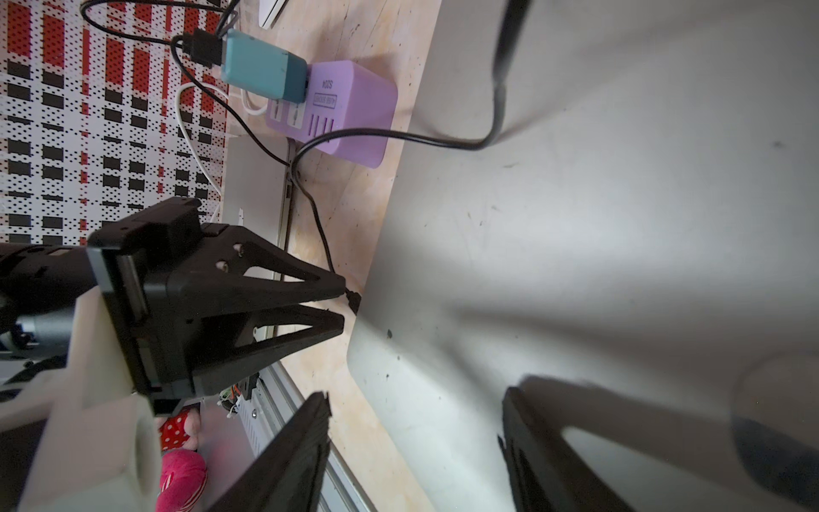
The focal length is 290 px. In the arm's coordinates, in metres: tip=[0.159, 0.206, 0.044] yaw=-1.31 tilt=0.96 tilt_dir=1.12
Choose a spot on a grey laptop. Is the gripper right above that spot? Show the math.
Grey laptop: pixel (576, 222)
Where the gripper would land: (462, 394)
Offset right in the picture: about 0.044 m
Offset up in the picture: about 0.058 m
Picture right, in the arm's axes = (cos(yaw), sin(yaw)) = (cos(-1.31), sin(-1.31)) = (0.258, -0.966)
Picture up, in the arm's axes = (-sin(yaw), cos(yaw)) = (0.966, 0.258)
Move = offset right * picture right + offset up * picture up = 0.044 * (0.258, -0.966) + 0.058 * (0.966, 0.258) = (0.067, -0.028) m
Target = tip + move = (0.159, 0.206) + (0.067, -0.028) = (0.226, 0.178) m
Distance to move = sqrt(0.067^2 + (-0.028)^2) = 0.073 m
Lined up (within 0.02 m)? 0.073 >= 0.02, so no
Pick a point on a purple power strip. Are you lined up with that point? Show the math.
Purple power strip: pixel (345, 110)
Where the gripper would land: (462, 394)
Offset right in the picture: about -0.061 m
Offset up in the picture: about 0.127 m
Picture right, in the arm's axes = (cos(yaw), sin(yaw)) = (cos(-1.31), sin(-1.31)) = (0.258, -0.966)
Picture up, in the arm's axes = (-sin(yaw), cos(yaw)) = (0.966, 0.258)
Move = offset right * picture right + offset up * picture up = -0.061 * (0.258, -0.966) + 0.127 * (0.966, 0.258) = (0.107, 0.092) m
Target = tip + move = (0.159, 0.206) + (0.107, 0.092) = (0.266, 0.298) m
Distance to move = sqrt(0.107^2 + 0.092^2) = 0.141 m
Lined up (within 0.02 m)? 0.141 >= 0.02, so no
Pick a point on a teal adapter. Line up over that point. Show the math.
Teal adapter: pixel (262, 70)
Where the gripper would land: (462, 394)
Offset right in the picture: about -0.114 m
Offset up in the picture: about 0.163 m
Picture right, in the arm's axes = (cos(yaw), sin(yaw)) = (cos(-1.31), sin(-1.31)) = (0.258, -0.966)
Picture up, in the arm's axes = (-sin(yaw), cos(yaw)) = (0.966, 0.258)
Move = offset right * picture right + offset up * picture up = -0.114 * (0.258, -0.966) + 0.163 * (0.966, 0.258) = (0.128, 0.152) m
Target = tip + move = (0.159, 0.206) + (0.128, 0.152) = (0.287, 0.358) m
Distance to move = sqrt(0.128^2 + 0.152^2) = 0.199 m
Lined up before the move (within 0.02 m)? 0.199 >= 0.02, so no
